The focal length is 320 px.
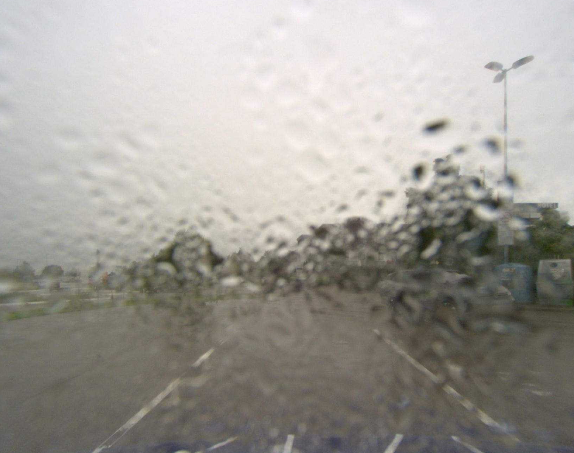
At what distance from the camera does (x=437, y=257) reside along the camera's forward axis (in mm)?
17168

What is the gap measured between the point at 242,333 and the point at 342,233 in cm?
5792

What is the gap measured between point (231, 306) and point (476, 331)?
11.3 meters

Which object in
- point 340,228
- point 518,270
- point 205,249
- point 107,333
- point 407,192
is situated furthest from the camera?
point 340,228

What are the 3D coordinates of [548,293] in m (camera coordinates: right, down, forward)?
(9.33, 2.39, 11.06)

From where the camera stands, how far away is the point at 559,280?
35.9 ft

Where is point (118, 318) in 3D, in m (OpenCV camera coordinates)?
(-6.36, 3.50, 11.82)

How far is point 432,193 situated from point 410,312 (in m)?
8.30

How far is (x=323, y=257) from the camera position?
154 ft

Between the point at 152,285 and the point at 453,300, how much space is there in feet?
164

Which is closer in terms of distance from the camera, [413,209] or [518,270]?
[518,270]

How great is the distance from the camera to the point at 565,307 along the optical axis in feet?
35.7

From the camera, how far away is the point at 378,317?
11.0 metres

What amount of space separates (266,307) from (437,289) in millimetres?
8588

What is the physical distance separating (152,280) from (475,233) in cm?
4859

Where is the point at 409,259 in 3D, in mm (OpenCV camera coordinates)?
(15888, 4396, 41114)

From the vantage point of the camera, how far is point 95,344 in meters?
7.55

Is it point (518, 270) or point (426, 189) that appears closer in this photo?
point (518, 270)

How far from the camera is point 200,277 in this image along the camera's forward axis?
24532 millimetres

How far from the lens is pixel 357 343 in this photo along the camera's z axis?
7.10 metres

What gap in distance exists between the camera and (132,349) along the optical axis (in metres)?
6.99

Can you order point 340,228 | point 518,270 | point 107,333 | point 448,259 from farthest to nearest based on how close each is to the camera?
point 340,228 > point 448,259 > point 518,270 > point 107,333
